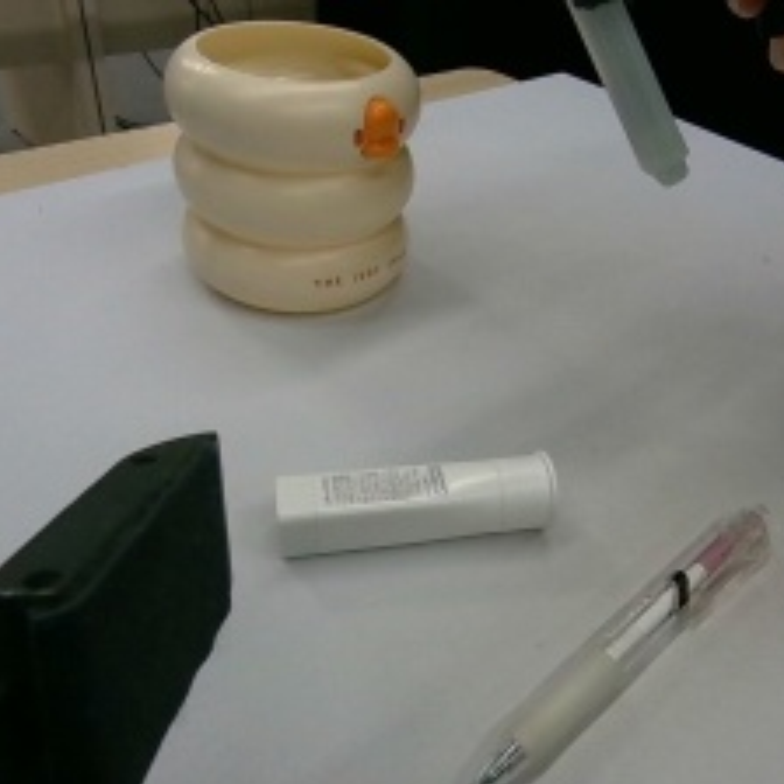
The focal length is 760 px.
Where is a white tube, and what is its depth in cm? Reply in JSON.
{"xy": [414, 505], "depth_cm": 23.4}
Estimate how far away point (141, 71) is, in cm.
210.3
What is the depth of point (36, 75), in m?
1.682
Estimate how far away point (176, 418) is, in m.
0.279
